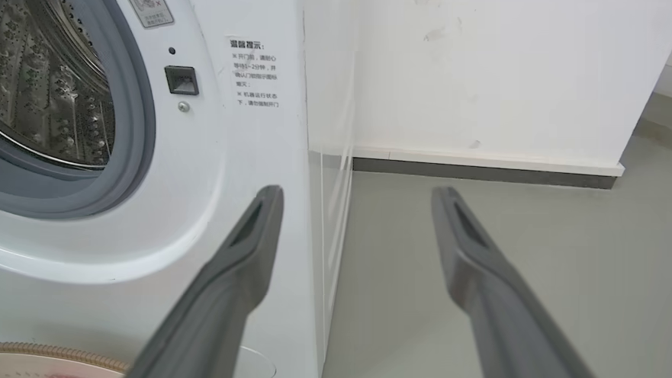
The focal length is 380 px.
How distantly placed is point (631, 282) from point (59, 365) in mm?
956

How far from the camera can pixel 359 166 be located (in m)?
1.020

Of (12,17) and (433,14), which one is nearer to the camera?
(12,17)

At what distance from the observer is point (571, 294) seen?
698 millimetres

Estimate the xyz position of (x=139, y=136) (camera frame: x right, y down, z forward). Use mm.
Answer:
(-169, -45, 327)

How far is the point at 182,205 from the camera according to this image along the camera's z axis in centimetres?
37.3

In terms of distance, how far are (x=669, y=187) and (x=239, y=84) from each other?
1.165 m

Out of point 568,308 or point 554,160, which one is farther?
point 554,160

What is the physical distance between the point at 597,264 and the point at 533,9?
1.760 ft

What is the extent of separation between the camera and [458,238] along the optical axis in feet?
0.300

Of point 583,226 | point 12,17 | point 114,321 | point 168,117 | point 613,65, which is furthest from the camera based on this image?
point 583,226

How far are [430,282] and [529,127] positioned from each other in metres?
0.449

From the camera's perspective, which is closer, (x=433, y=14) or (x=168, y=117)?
(x=168, y=117)

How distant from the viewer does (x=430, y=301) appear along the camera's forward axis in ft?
2.286

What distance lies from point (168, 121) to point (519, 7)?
28.13 inches

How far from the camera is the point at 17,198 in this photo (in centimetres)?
40.7

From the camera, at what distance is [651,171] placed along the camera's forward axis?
0.998 metres

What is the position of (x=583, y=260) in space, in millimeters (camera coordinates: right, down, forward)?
(517, 149, 761)

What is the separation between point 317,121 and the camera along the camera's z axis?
321mm

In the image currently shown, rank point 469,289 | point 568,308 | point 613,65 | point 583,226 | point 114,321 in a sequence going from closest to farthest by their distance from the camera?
point 469,289
point 114,321
point 568,308
point 613,65
point 583,226

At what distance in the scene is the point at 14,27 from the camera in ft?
1.930

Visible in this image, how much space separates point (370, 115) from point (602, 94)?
1.712ft

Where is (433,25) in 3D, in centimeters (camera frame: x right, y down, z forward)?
(20.5, -34.6, 77.2)
